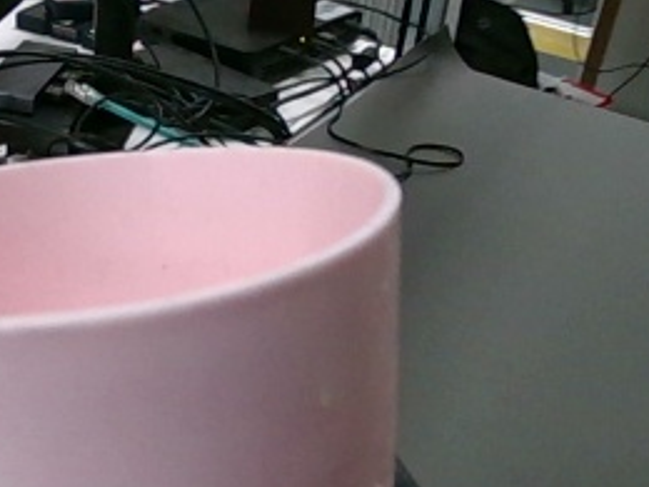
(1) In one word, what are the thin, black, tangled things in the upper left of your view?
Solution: Cables
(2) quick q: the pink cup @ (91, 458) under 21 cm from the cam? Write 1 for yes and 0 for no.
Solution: 1
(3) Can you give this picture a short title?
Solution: Pink container near tangled cables
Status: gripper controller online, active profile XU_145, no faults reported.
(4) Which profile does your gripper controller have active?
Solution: XU_145
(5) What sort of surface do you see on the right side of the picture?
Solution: It is a plain, smooth, dark grey surface.
